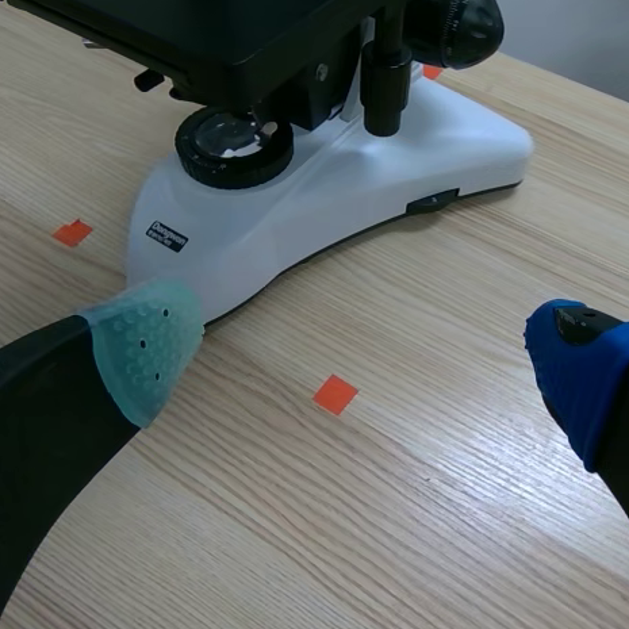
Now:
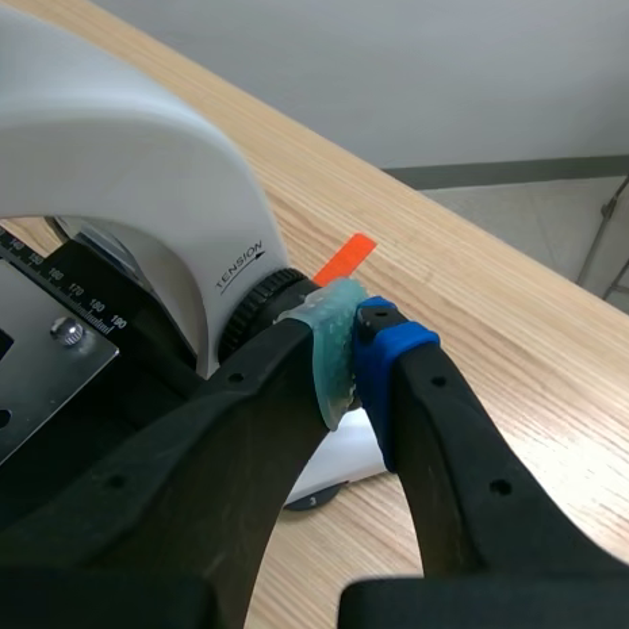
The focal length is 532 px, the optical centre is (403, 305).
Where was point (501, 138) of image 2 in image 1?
hidden
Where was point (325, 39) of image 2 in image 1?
hidden
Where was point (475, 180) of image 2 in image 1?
hidden
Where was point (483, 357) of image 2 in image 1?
[544, 136]
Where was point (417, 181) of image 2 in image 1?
hidden
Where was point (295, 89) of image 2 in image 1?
hidden
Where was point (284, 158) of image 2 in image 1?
hidden
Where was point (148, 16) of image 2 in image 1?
out of view
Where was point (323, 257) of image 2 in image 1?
hidden
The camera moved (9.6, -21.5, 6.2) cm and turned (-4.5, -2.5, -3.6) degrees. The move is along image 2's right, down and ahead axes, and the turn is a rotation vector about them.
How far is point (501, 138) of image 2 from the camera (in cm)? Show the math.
Match in image 1: hidden, so can't triangulate
Depth ≈ 129.2 cm
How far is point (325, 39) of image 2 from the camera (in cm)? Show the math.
Match in image 1: hidden, so can't triangulate
Depth ≈ 96.8 cm
